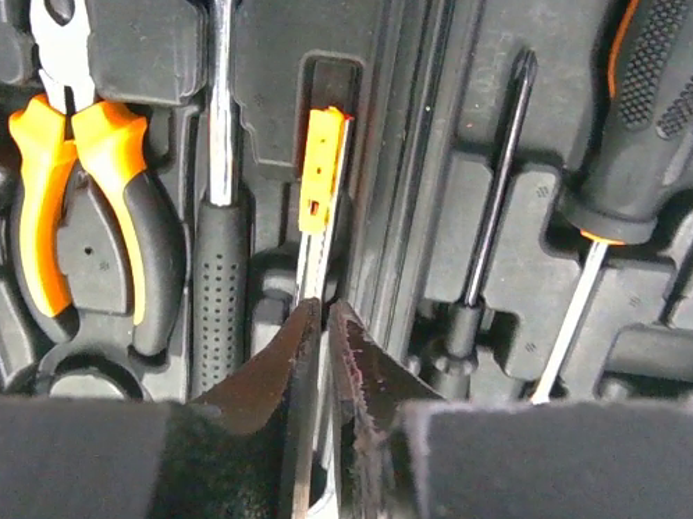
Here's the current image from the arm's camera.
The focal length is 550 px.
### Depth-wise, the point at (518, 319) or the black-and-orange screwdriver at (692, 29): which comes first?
the black-and-orange screwdriver at (692, 29)

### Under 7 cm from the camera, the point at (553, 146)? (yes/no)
no

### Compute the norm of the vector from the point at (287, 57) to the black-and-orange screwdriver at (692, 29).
roughly 10.1 cm

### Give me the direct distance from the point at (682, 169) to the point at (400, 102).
roughly 9.1 cm

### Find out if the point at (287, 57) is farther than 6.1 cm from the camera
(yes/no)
yes

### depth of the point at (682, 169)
roughly 16.7 cm

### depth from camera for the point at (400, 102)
roughly 14.7 cm

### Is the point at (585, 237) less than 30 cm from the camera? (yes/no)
yes

